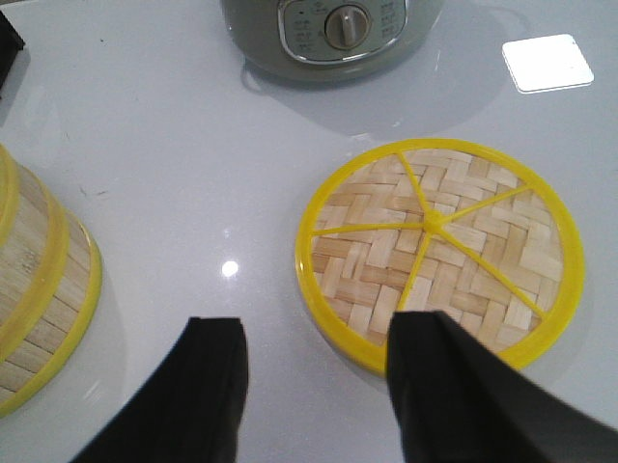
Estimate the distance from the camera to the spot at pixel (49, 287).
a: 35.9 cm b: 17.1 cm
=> a
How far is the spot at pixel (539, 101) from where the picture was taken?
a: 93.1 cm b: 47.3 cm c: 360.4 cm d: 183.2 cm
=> b
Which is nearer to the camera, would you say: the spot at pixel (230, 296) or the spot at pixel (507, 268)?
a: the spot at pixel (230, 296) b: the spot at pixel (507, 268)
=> b
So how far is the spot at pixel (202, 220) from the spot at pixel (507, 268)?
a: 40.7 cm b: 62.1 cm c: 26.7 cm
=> c
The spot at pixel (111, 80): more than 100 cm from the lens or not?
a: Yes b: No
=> b
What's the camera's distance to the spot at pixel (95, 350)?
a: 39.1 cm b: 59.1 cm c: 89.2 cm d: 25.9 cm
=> a
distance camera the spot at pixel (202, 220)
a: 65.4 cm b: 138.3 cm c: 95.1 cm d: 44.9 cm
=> d
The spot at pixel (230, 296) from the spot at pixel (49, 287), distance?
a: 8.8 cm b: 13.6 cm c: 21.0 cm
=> b
